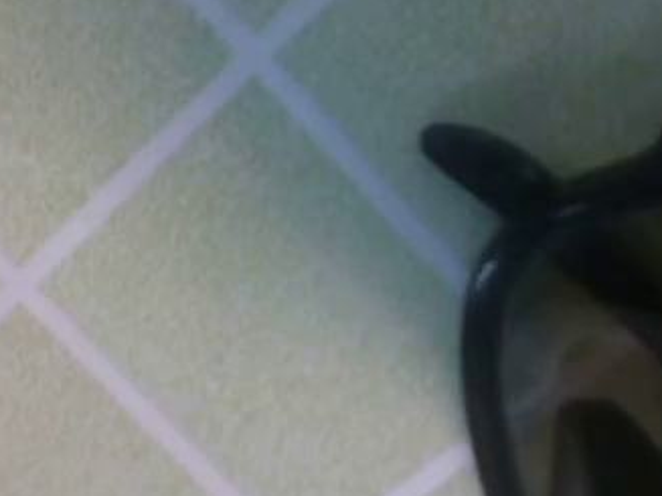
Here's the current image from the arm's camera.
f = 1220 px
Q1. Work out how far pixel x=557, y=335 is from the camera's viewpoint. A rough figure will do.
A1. ~131 mm

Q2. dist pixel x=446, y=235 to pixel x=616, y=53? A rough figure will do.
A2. ~26 mm

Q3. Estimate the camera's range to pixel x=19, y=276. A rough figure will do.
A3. ~143 mm

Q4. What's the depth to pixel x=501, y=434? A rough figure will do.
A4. ~135 mm

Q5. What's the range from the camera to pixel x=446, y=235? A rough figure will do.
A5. ~135 mm

